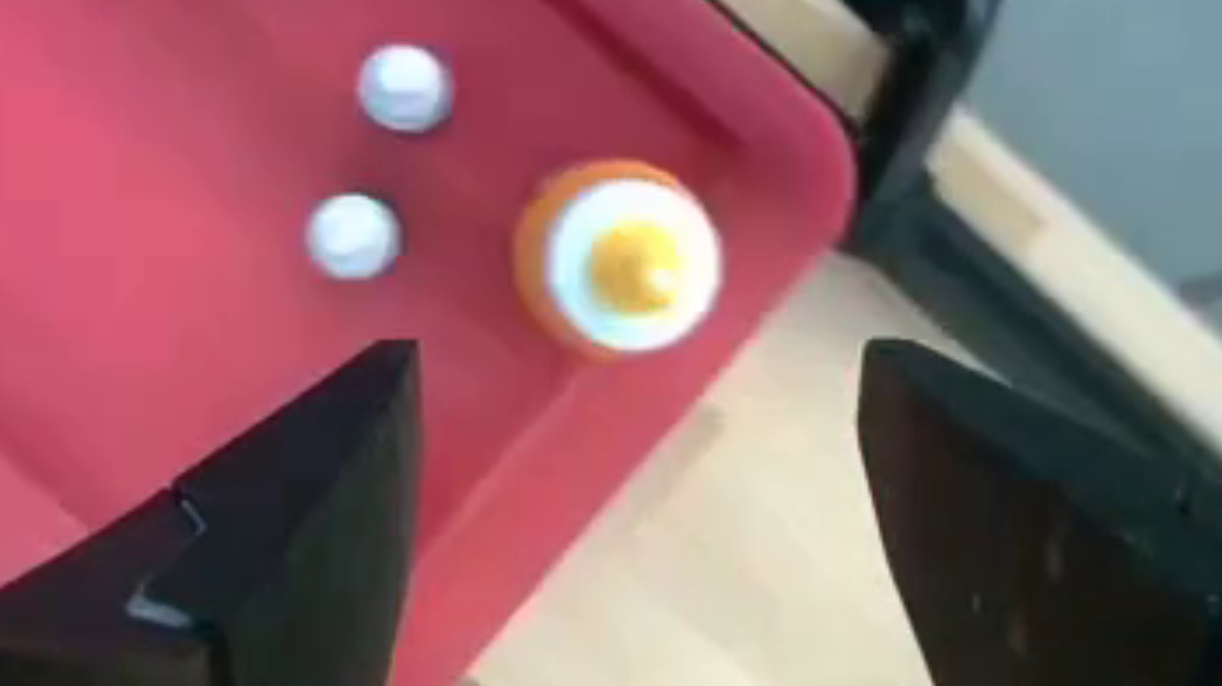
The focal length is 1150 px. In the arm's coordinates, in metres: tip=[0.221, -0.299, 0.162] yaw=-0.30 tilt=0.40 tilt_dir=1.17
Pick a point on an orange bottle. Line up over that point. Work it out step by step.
Orange bottle: pixel (618, 260)
Going straight down, the gripper lands at: (606, 343)
Offset right in the picture ≈ 0.001 m
Offset up in the picture ≈ 0.013 m
Picture right, in the arm's axes = (cos(yaw), sin(yaw)) = (cos(-0.30), sin(-0.30)) = (0.955, -0.296)
Picture up, in the arm's axes = (-sin(yaw), cos(yaw)) = (0.296, 0.955)
Move = offset right × picture right + offset up × picture up = 0.001 × (0.955, -0.296) + 0.013 × (0.296, 0.955) = (0.005, 0.012) m
Target = tip + move = (0.221, -0.299) + (0.005, 0.012) = (0.226, -0.287) m
Length of the move = √(0.005² + 0.012²) = 0.013 m
Lined up to begin with (within 0.02 m)? 0.013 < 0.02, so yes
